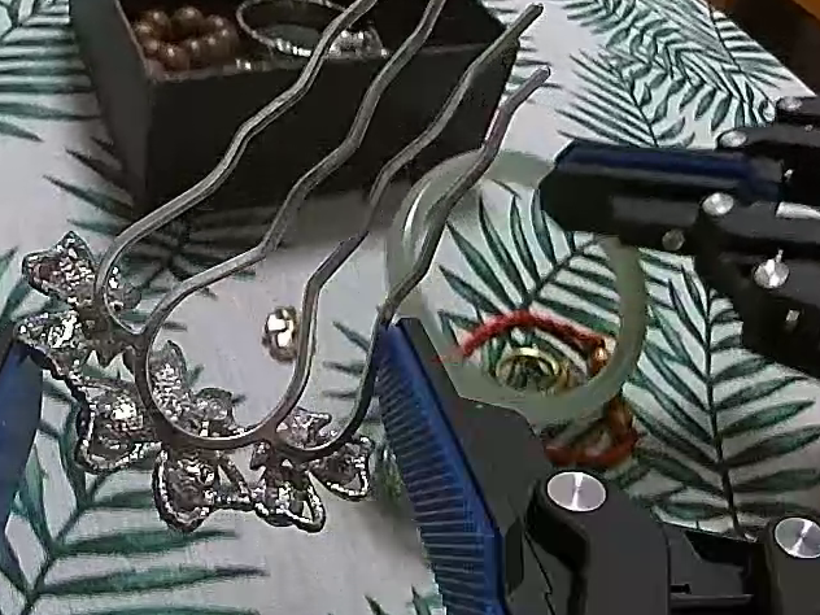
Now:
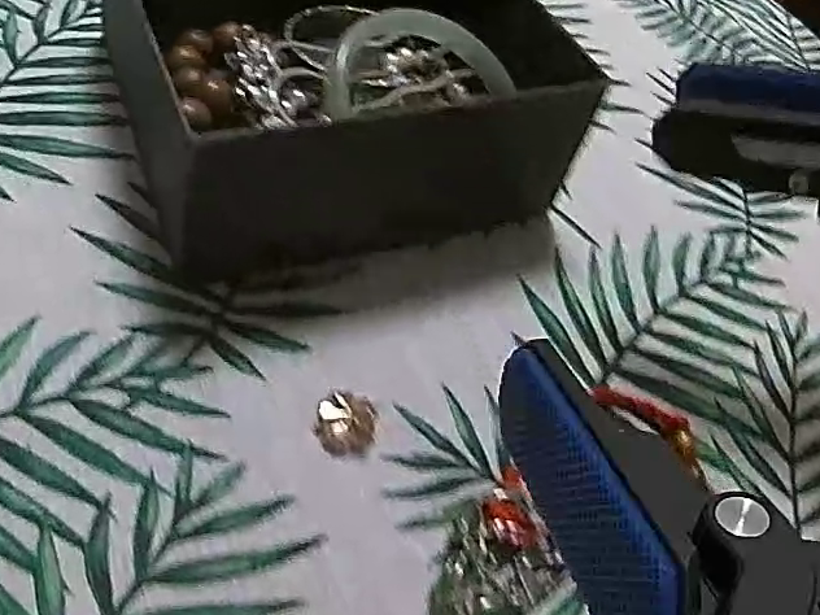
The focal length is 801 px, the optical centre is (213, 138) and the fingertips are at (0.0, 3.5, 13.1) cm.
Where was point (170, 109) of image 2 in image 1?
[132, 58]
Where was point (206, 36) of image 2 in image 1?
[166, 17]
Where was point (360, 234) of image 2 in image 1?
[302, 179]
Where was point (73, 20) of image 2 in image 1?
[44, 7]
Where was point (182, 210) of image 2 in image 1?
[142, 147]
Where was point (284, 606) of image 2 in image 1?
[239, 488]
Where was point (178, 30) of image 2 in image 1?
[141, 10]
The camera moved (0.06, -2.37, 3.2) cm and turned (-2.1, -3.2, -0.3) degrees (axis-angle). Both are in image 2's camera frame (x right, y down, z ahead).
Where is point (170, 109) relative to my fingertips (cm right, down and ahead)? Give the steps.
Match in image 1: (132, 58)
Lens distortion: small
With the camera's turn undone = (132, 58) rotated by (2.1, 3.2, 0.3) degrees = (177, 28)
Shift in y = 28 - 109 = -81 px
Pixels from centre = 28 - 138 = -110 px
Depth = (focal length · move down - pixels from centre · move ahead) / shift = (801 · (-2.37) - (-110) · 3.2) / (-81) = (-1898.37 - (-352)) / (-81) = -1546.37 / (-81) = 19.1 cm
Right of the camera = (x - centre x) · depth / focal length = (170 - 213) · 19.1 / 801 = -1.0 cm
Down from the camera = (y - centre y) · depth / focal length = (109 - 138) · 19.1 / 801 = -0.7 cm
Offset = (right, down, depth) - fingertips = (-1.0, -0.7, 19.1) - (0.0, 3.5, 13.1) = (-1.0, -4.2, 6.0) cm
Between the fingers? no
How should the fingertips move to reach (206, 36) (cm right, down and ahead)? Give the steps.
Match in image 1: (166, 17)
Lens distortion: small
With the camera's turn undone = (166, 17) rotated by (2.1, 3.2, 0.3) degrees = (211, -13)
Shift in y = -13 - 36 = -49 px
Pixels from centre = -13 - 138 = -151 px
Depth = (focal length · move down - pixels from centre · move ahead) / shift = (801 · (-2.37) - (-151) · 3.2) / (-49) = (-1898.37 - (-483.2)) / (-49) = -1415.17 / (-49) = 28.9 cm
Right of the camera = (x - centre x) · depth / focal length = (206 - 213) · 28.9 / 801 = -0.3 cm
Down from the camera = (y - centre y) · depth / focal length = (36 - 138) · 28.9 / 801 = -3.7 cm
Offset = (right, down, depth) - fingertips = (-0.3, -3.7, 28.9) - (0.0, 3.5, 13.1) = (-0.3, -7.2, 15.8) cm
Between the fingers? no
